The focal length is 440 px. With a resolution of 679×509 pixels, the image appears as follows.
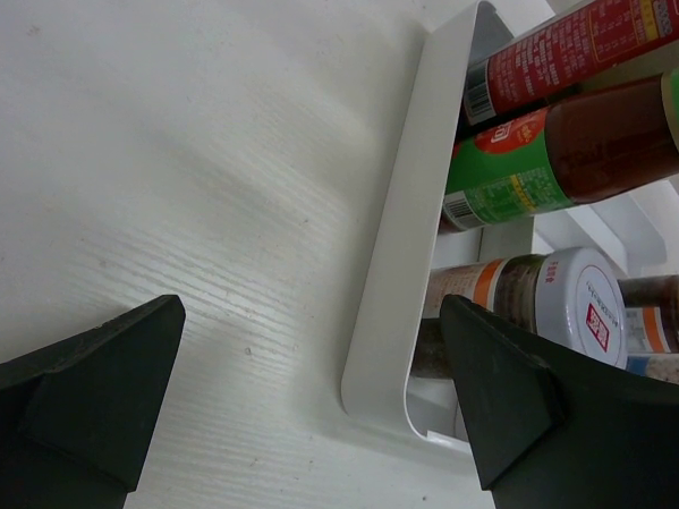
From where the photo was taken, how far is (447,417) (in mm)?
259

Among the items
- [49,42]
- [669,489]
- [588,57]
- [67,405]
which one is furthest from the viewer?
[588,57]

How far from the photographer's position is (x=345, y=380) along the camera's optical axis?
211 millimetres

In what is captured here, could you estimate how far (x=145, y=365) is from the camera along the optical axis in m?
0.119

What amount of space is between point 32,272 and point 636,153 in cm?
23.6

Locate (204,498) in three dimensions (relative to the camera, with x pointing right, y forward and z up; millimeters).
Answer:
(-52, 166, -93)

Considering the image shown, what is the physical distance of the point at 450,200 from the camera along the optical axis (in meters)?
0.252

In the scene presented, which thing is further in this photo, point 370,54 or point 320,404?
point 370,54

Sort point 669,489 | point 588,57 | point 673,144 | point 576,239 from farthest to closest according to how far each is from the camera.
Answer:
1. point 576,239
2. point 588,57
3. point 673,144
4. point 669,489

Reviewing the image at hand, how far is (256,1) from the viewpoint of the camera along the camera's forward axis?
0.220 metres

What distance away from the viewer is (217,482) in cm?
17.0

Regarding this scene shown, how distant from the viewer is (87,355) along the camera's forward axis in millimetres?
91

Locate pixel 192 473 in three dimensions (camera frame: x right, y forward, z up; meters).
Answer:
(-0.056, 0.164, -0.083)

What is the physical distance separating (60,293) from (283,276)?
91mm

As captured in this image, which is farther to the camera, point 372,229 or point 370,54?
point 370,54

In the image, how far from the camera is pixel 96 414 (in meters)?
0.094

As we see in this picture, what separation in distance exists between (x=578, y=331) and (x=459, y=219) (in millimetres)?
101

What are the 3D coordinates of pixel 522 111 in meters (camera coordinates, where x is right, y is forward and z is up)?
(0.103, 0.253, 0.081)

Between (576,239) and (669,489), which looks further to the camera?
(576,239)

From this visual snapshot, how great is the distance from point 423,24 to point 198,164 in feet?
0.700

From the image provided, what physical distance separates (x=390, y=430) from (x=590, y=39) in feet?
0.685

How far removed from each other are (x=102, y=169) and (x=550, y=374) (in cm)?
15.9

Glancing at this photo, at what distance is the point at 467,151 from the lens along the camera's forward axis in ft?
0.804
